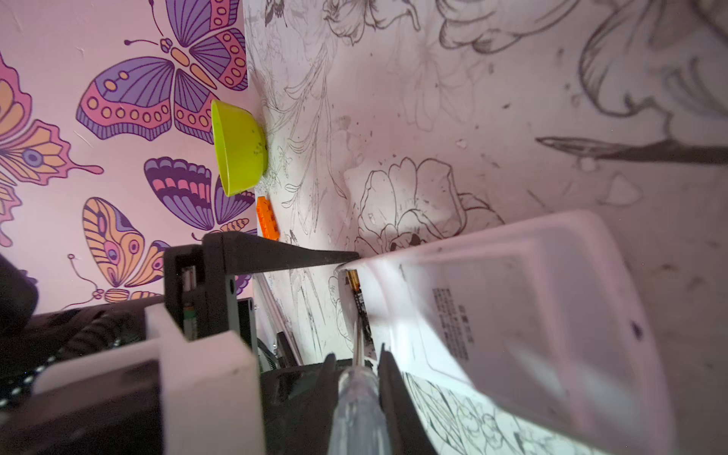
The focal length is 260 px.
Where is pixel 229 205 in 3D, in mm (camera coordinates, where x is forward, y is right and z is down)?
(497, -249, -29)

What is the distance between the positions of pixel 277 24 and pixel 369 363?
277 millimetres

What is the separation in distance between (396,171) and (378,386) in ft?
0.29

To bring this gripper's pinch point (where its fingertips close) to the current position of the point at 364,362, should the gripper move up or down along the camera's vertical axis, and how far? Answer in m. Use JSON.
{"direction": "down", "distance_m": 0.029}

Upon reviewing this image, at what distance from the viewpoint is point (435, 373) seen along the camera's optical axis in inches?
4.14

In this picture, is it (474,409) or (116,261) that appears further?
(116,261)

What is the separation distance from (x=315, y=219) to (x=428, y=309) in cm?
15.3

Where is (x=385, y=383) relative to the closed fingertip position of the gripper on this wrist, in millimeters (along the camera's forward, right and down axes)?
(-21, 9, -7)

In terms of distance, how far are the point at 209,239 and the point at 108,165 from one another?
394mm

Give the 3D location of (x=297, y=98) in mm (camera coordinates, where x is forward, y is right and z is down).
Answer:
(224, -52, -100)

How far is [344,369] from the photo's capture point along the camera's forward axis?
85 millimetres

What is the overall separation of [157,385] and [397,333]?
0.09 m

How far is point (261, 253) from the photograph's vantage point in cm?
13.6

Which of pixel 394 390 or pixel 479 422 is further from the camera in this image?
pixel 479 422

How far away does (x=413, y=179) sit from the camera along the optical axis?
0.395 ft

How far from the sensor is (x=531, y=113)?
7.7 centimetres

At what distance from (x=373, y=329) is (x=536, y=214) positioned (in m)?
0.09

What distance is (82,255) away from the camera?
0.41 meters

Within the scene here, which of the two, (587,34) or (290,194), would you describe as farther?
(290,194)

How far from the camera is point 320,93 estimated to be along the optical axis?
189mm

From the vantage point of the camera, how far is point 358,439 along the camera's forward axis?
6.0cm

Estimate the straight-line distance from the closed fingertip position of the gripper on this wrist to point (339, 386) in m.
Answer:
0.02

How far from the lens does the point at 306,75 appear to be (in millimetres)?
202

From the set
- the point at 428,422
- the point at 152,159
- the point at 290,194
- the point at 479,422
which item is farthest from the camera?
the point at 152,159

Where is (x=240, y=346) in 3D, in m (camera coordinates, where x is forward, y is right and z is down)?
(0.063, -0.029, 0.029)

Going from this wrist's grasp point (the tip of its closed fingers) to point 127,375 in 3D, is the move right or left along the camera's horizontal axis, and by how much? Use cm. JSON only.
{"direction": "left", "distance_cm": 4.6}

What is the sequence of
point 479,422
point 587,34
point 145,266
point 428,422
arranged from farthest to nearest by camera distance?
1. point 145,266
2. point 428,422
3. point 479,422
4. point 587,34
